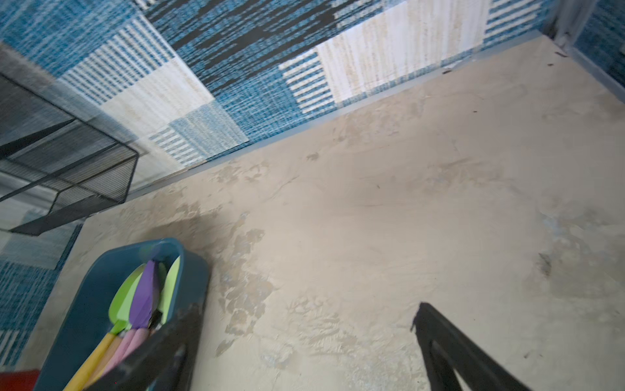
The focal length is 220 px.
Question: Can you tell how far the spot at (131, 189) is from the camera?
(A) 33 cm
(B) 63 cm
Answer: (B) 63 cm

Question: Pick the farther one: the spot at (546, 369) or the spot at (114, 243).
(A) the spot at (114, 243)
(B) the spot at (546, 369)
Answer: (A) the spot at (114, 243)

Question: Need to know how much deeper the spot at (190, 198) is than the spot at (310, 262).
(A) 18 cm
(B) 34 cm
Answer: (A) 18 cm

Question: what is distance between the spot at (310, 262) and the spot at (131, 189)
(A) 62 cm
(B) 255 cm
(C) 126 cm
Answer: (A) 62 cm

